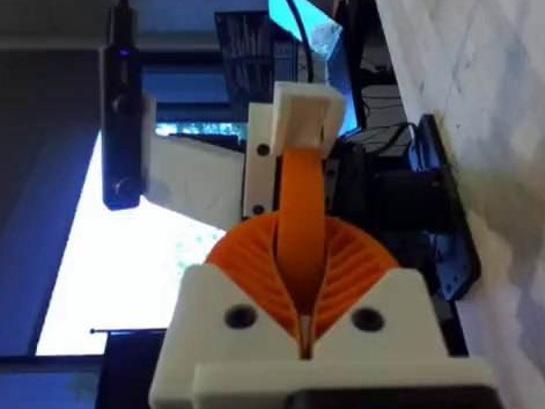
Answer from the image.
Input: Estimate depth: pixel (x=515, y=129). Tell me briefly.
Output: 12.0 inches from the camera.
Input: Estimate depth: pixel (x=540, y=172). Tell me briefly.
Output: 10.9 inches from the camera.
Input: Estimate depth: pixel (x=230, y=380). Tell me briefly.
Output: 4.0 inches from the camera.
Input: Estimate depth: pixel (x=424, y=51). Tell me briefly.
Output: 19.2 inches from the camera.
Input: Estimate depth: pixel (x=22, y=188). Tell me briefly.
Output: 116.9 inches from the camera.
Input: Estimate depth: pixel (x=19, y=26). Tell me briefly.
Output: 131.3 inches from the camera.
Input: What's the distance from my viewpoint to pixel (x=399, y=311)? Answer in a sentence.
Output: That's 5.3 inches.
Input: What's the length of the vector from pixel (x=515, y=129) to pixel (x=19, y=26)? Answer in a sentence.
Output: That's roughly 154.9 inches.
